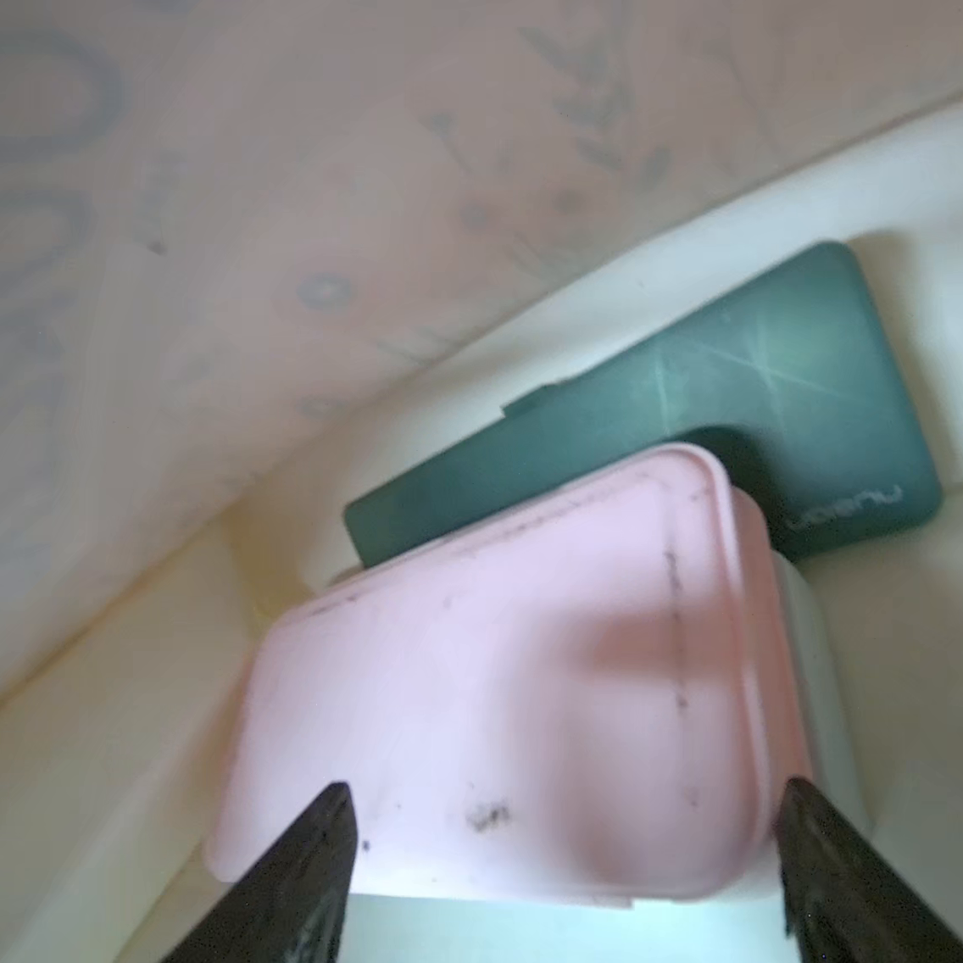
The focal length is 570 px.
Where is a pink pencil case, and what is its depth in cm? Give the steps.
Position in the image: (503, 687)
Edge pixels: (432, 541), (582, 905)
Span in the image = √((582 - 432)² + (905 - 541)²) = 394 px
True span ≈ 9.3 cm
Distance from the camera = focal length × true span / span in the image = 570 × 9.3 / 394 = 13.5 cm
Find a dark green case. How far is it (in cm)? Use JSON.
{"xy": [721, 398], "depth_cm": 15.8}
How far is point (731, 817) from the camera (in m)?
0.094
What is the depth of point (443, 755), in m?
0.136
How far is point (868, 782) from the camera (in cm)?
13.5
